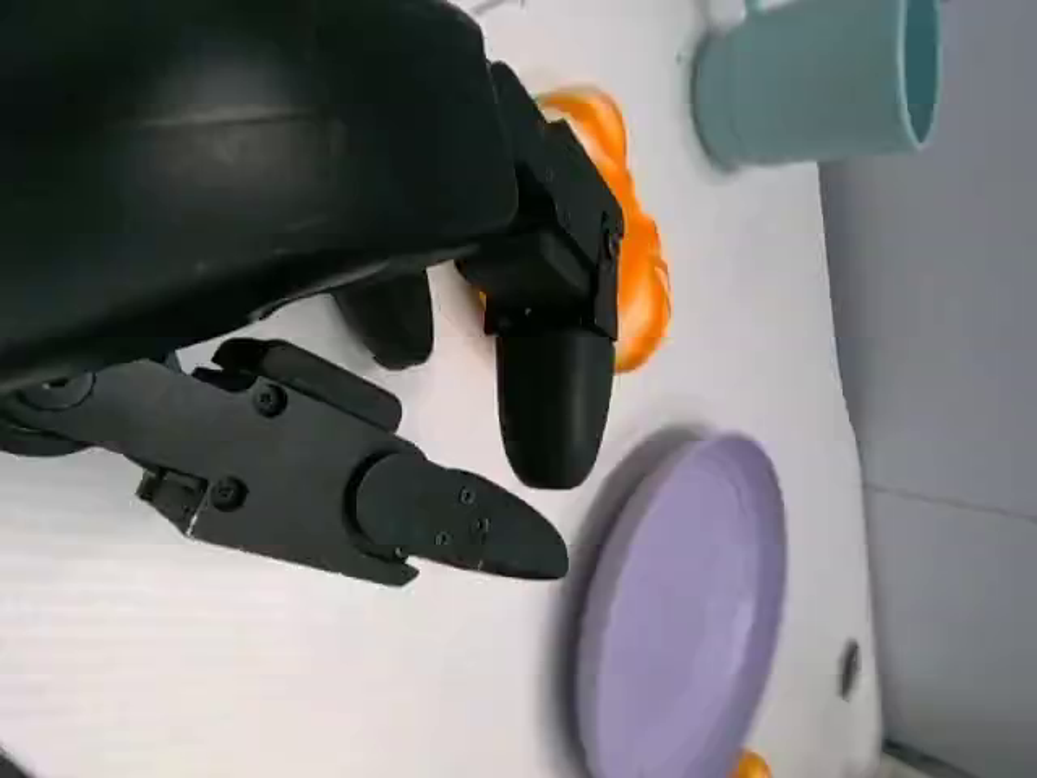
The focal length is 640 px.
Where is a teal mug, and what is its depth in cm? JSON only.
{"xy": [819, 78], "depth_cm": 26.6}
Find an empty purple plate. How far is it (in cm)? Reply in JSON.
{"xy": [681, 616], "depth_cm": 34.1}
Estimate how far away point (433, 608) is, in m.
0.218
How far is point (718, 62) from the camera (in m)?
0.299
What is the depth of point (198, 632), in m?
0.162
